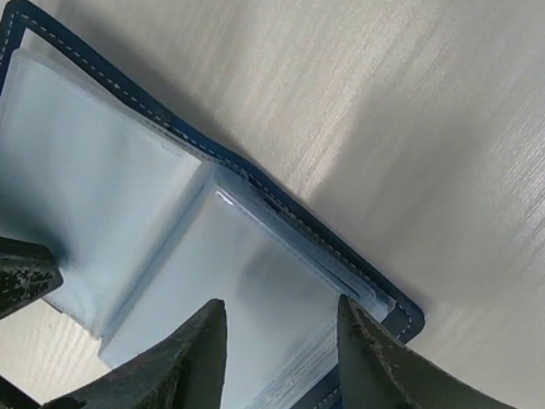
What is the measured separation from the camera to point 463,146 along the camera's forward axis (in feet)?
0.437

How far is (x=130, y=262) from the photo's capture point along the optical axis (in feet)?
0.578

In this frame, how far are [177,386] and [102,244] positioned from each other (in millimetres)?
105

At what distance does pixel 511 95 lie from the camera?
0.412 ft

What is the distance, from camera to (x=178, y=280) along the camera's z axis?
0.563 ft

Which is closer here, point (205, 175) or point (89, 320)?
point (205, 175)

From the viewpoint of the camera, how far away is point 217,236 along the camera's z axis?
0.159 meters

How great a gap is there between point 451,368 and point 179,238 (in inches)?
3.86

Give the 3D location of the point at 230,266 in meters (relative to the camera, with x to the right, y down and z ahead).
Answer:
(-0.013, 0.020, 0.161)

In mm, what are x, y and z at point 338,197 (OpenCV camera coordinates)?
(20, -2, 151)

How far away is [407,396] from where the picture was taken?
0.249 feet

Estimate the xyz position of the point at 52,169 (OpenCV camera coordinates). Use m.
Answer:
(-0.074, -0.011, 0.171)

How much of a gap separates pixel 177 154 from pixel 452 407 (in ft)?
0.365

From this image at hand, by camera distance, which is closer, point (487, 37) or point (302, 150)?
point (487, 37)

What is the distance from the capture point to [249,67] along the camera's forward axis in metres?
0.149

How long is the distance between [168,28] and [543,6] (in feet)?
0.337

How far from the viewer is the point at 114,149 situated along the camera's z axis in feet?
0.531

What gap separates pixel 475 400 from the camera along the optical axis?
0.245 feet

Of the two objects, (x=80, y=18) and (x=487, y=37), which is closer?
(x=487, y=37)

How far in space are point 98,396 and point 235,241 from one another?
0.277 feet

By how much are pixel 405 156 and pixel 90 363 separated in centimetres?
16.5

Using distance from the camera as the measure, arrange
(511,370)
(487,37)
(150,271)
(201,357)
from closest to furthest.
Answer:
(201,357)
(487,37)
(511,370)
(150,271)

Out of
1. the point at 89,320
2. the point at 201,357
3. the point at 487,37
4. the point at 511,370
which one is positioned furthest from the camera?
the point at 89,320
